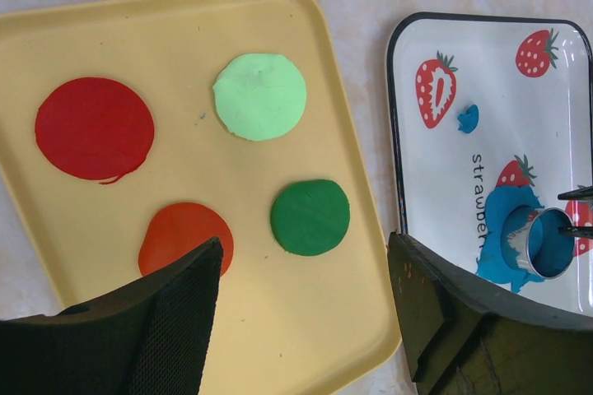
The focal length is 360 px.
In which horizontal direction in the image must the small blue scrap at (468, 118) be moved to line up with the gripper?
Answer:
left
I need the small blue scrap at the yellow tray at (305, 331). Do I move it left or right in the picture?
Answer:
left
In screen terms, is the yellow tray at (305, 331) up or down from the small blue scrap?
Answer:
down
